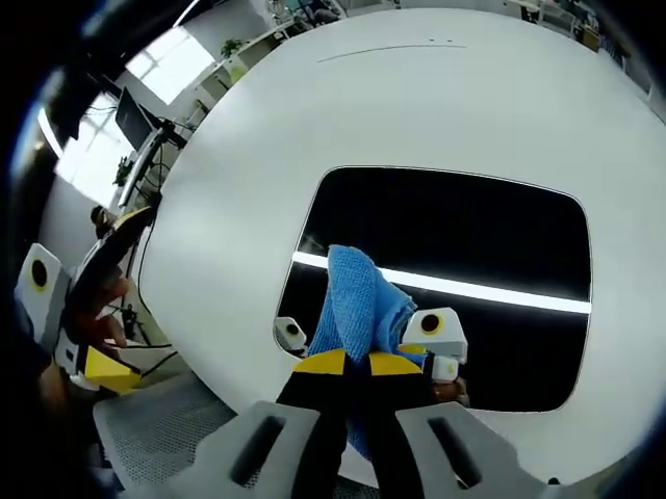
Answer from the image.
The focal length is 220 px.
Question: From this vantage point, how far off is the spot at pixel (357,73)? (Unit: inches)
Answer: It's about 10.0 in away.

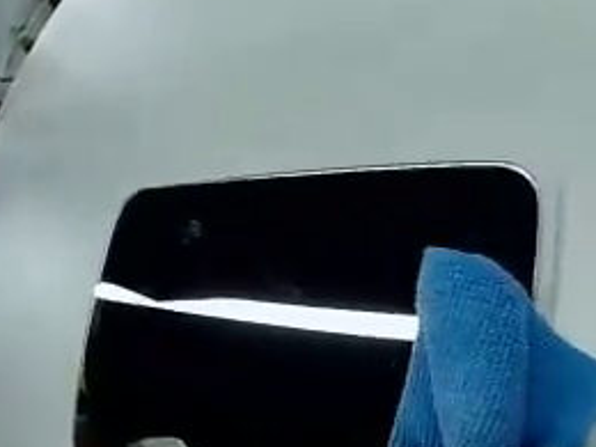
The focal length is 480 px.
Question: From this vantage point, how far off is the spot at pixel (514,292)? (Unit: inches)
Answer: It's about 4.3 in away.

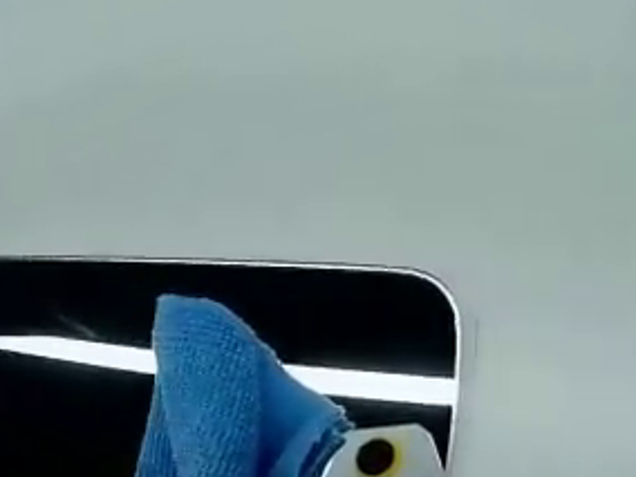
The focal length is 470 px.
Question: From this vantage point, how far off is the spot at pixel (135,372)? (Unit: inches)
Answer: It's about 5.5 in away.

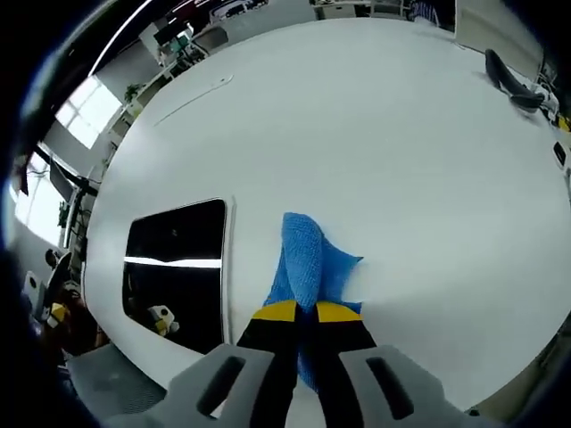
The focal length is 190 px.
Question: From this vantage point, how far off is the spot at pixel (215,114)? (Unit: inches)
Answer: It's about 10.7 in away.

